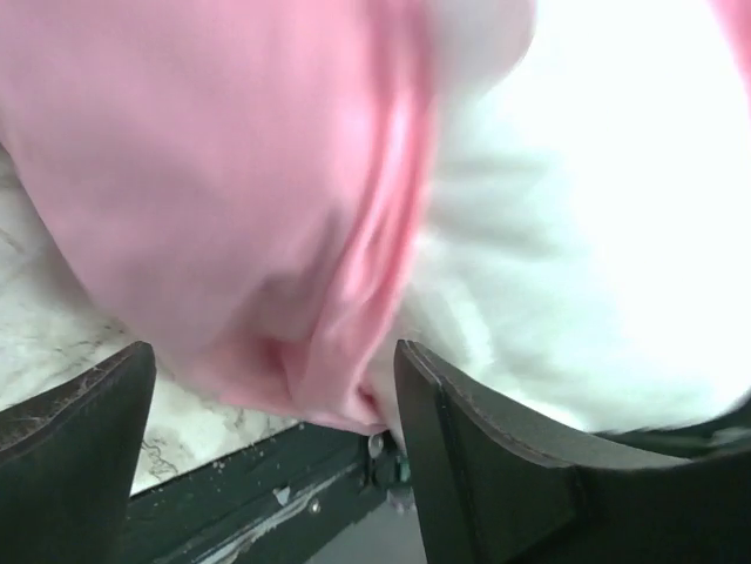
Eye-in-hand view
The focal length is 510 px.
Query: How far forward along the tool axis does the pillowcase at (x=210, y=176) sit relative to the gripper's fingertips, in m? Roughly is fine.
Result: 0.04 metres
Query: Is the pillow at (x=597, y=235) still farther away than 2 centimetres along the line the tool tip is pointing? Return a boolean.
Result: true
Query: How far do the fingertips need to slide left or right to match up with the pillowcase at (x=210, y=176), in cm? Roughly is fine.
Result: 2 centimetres to the left
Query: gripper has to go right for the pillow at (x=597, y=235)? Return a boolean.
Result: true
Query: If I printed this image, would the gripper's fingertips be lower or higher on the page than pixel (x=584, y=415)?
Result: higher
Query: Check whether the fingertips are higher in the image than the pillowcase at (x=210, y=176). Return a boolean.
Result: false
